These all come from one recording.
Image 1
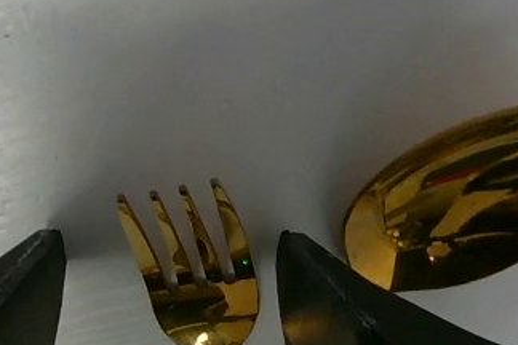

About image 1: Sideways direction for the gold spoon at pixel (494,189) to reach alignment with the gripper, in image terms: left.
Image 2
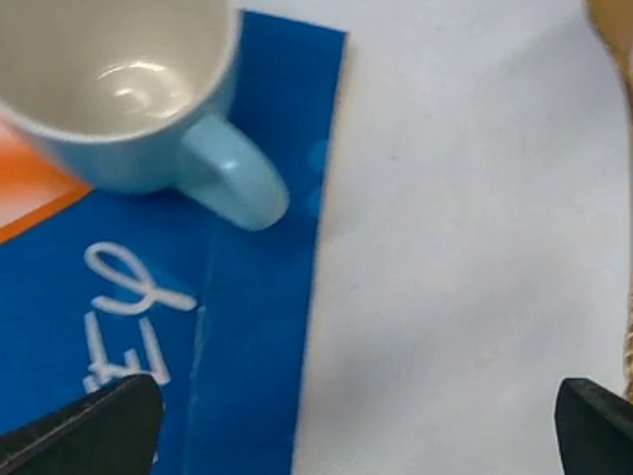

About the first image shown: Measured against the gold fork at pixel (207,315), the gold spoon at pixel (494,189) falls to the right in the image.
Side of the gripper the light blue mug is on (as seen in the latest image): left
